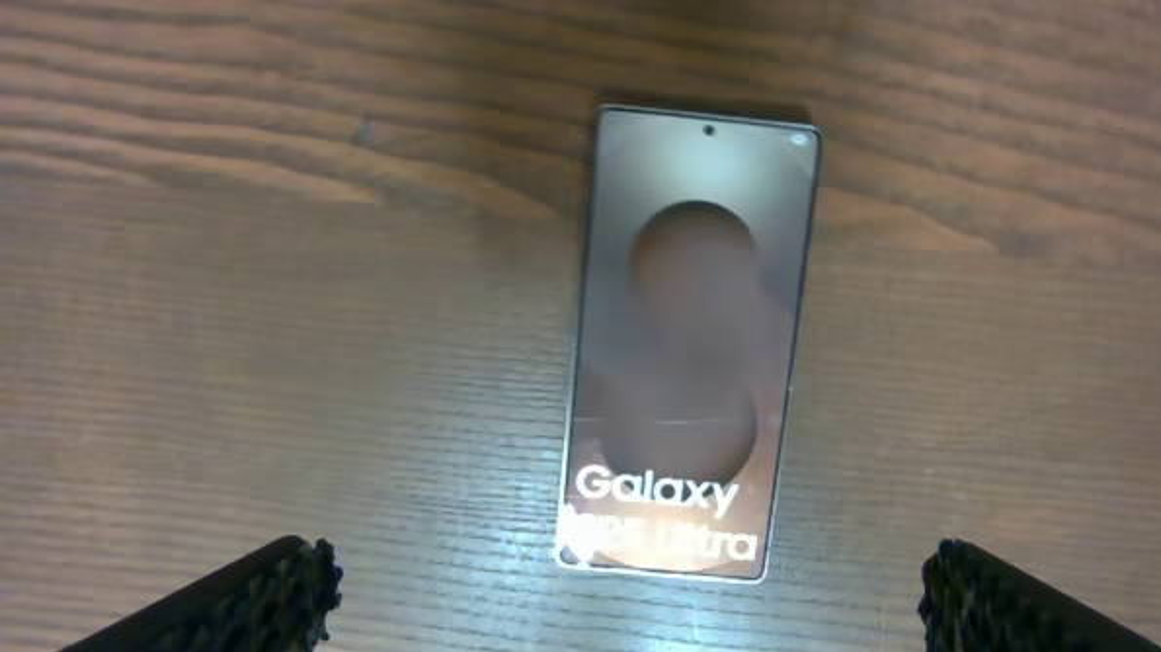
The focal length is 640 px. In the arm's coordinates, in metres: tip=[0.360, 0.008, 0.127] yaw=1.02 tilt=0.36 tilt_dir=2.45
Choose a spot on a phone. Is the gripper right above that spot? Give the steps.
Phone: at (705, 176)
Where the gripper would land: (608, 412)
Gap right in the image ≈ 0.032 m
Gap up in the image ≈ 0.080 m
Image right, in the arm's axes = (cos(yaw), sin(yaw)) = (cos(1.02), sin(1.02)) = (0.523, 0.852)
Image up, in the arm's axes = (-sin(yaw), cos(yaw)) = (-0.852, 0.523)
Move = gap right × image right + gap up × image up = 0.032 × (0.523, 0.852) + 0.080 × (-0.852, 0.523) = (-0.051, 0.069) m
Goal = tip + move = (0.360, 0.008) + (-0.051, 0.069) = (0.309, 0.077) m
Length of the move = √((-0.051)² + 0.069²) = 0.086 m
Lined up (within 0.02 m)? 0.086 ≥ 0.02, so no
